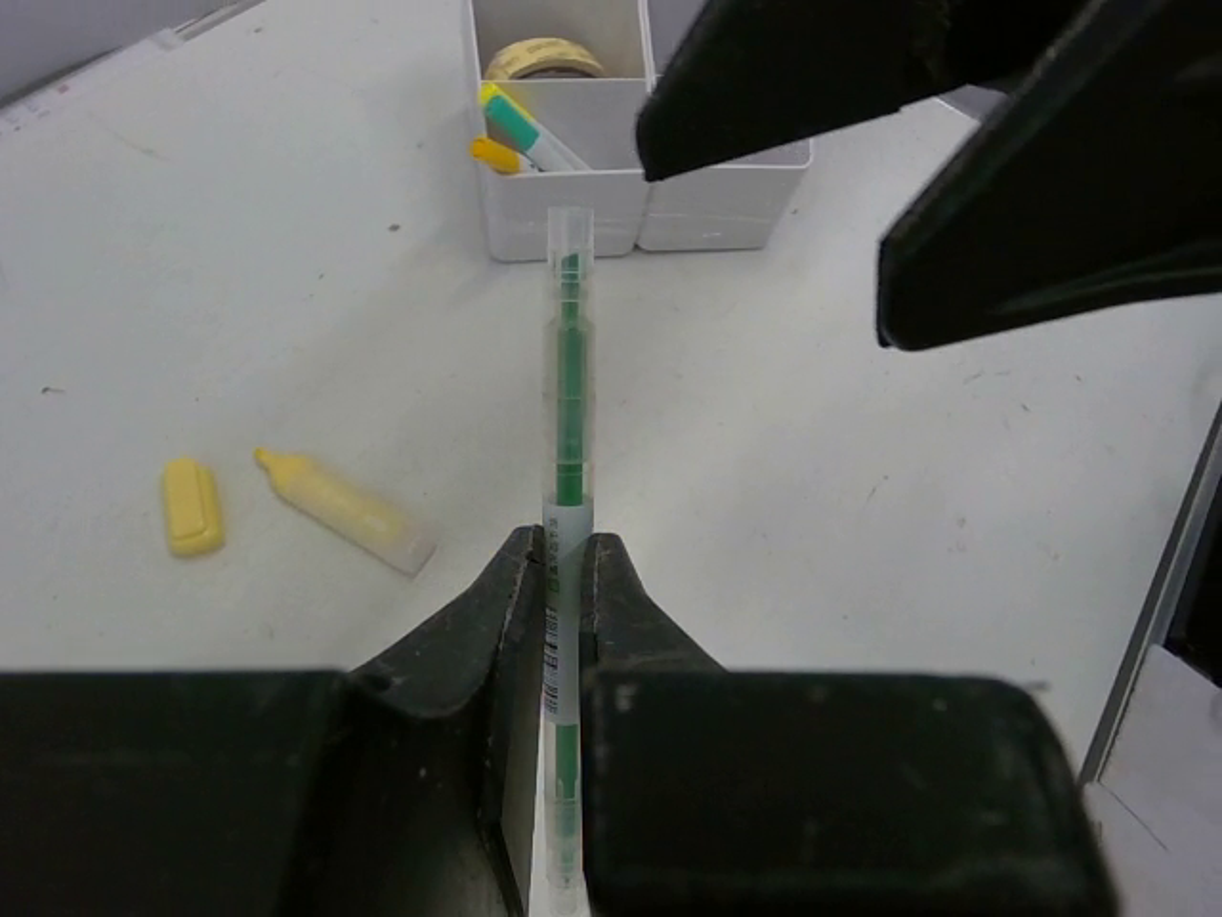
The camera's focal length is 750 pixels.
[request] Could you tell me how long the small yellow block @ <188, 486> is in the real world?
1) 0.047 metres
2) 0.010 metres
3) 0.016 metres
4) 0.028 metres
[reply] 1
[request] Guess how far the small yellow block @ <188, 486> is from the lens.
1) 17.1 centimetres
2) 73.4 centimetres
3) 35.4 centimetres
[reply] 3
